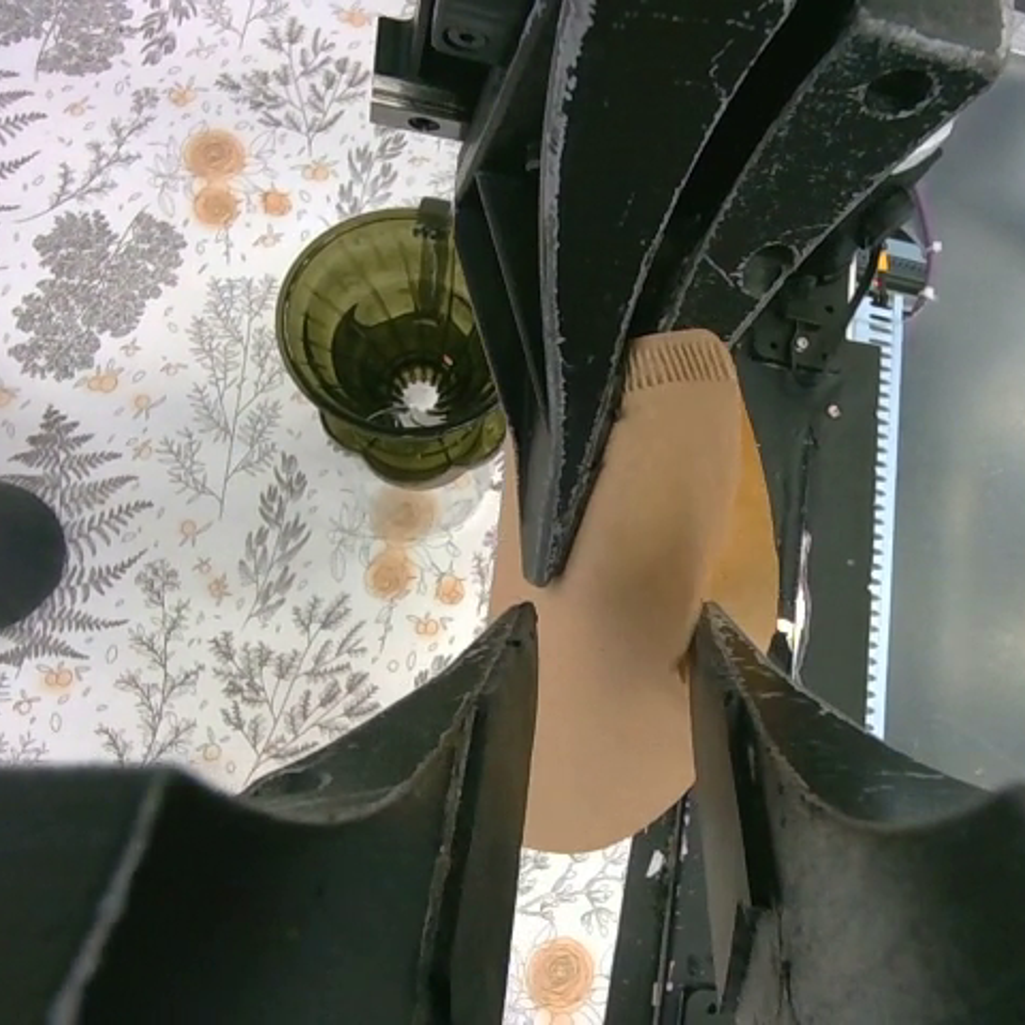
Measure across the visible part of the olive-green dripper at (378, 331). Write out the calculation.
Actual size ≈ 12.0 cm
Opposite edges: (350, 220), (418, 485)
Size in pixels = √((418 - 350)² + (485 - 220)²) = 274 px
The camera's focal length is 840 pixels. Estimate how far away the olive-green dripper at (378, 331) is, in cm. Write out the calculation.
Depth = focal length · actual size / size in pixels = 840 · 12.0 / 274 = 36.8 cm
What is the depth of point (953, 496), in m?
0.605
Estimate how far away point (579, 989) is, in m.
0.480
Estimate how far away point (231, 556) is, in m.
0.507
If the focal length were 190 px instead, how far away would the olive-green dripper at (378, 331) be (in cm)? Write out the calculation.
Depth = focal length · actual size / size in pixels = 190 · 12.0 / 274 = 8.3 cm
